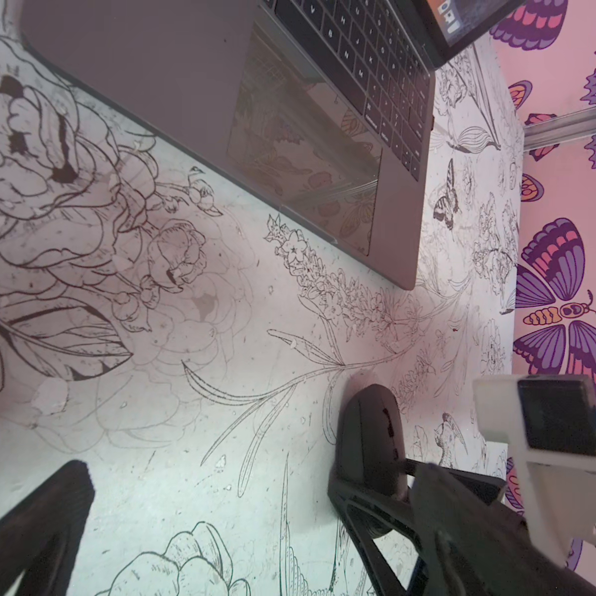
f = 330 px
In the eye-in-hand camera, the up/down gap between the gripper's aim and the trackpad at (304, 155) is 6.6 centimeters up.
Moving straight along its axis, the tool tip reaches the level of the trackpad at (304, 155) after 15.1 centimeters.
